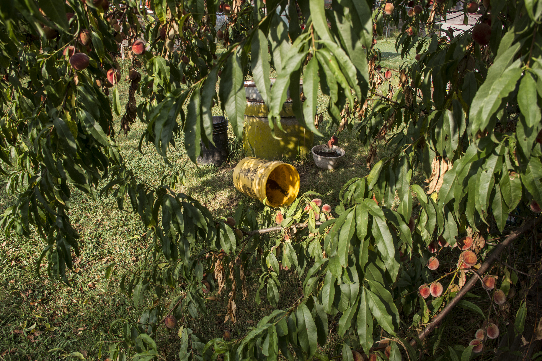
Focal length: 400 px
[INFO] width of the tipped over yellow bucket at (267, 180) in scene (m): 0.27
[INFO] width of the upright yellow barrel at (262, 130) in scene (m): 0.62
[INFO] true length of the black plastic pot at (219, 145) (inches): 14
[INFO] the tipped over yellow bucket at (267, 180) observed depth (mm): 2595
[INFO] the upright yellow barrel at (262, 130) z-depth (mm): 2839
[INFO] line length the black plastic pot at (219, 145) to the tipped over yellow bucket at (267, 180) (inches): 21
